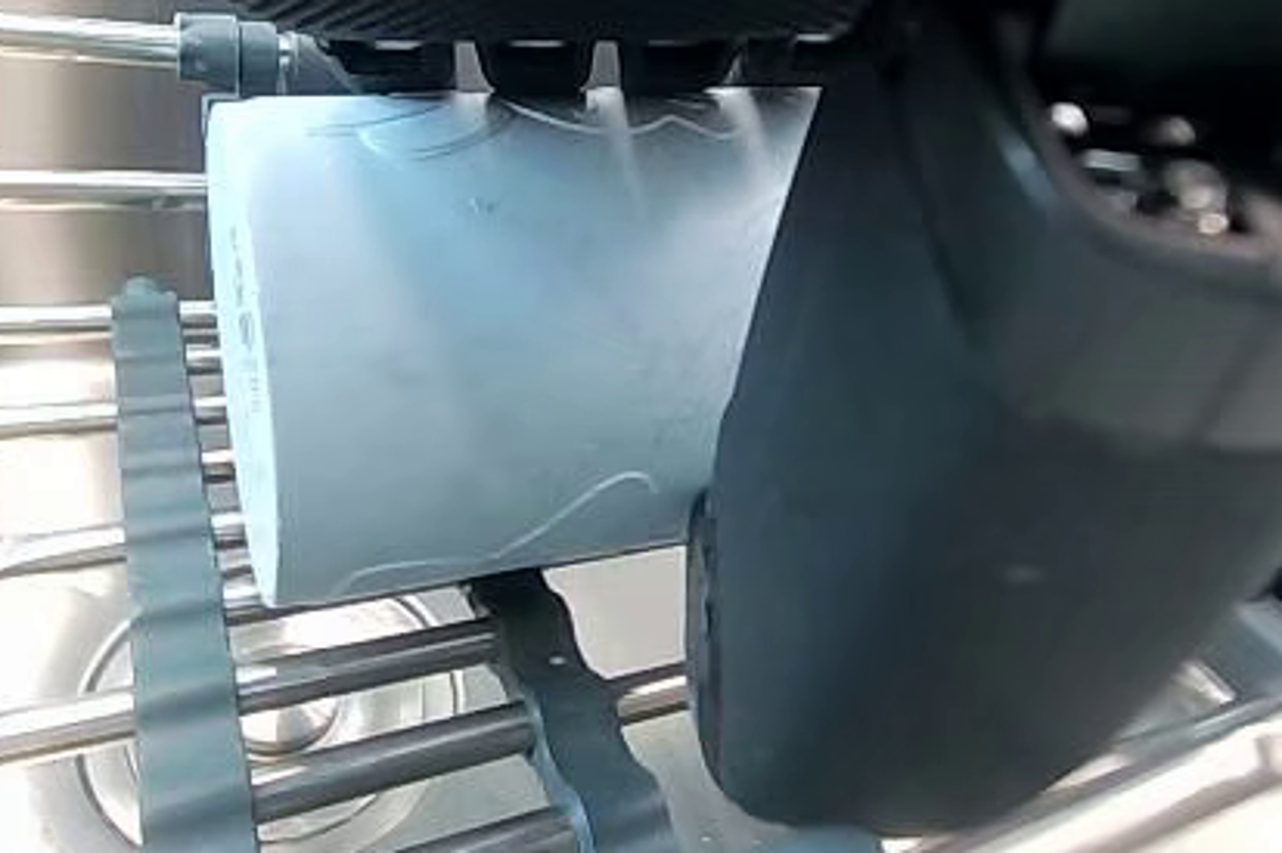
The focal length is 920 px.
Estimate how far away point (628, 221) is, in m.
0.096
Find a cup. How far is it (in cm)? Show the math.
Position in the image: (464, 336)
Edge pixels: (511, 108), (526, 567)
Size in the image = √((526 − 511)² + (567 − 108)²) = 459 px
Real size ≈ 5.0 cm
Distance = focal length × real size / size in the image = 920 × 5.0 / 459 = 10.0 cm
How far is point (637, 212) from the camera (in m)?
0.097
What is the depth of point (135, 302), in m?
0.156
